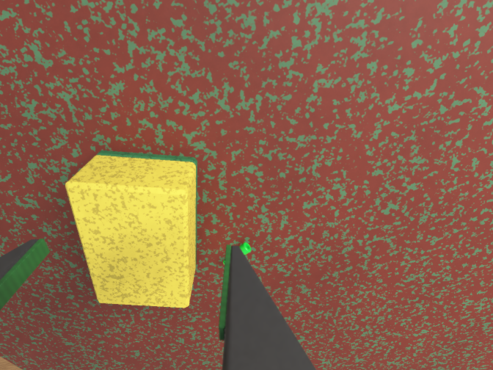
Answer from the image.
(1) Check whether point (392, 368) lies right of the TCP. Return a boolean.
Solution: True
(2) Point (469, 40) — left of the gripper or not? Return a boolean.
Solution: False
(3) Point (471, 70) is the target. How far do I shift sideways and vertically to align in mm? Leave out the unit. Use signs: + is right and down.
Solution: (154, -47)
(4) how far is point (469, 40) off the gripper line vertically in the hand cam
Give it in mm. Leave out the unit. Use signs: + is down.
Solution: -61
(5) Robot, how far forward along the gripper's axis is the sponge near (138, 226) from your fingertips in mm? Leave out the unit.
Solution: 39
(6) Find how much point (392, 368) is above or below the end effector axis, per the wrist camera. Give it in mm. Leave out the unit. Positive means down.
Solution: 250
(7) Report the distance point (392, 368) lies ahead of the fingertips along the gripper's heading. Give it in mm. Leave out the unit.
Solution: 84
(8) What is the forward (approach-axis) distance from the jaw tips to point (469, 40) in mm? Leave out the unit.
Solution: 85
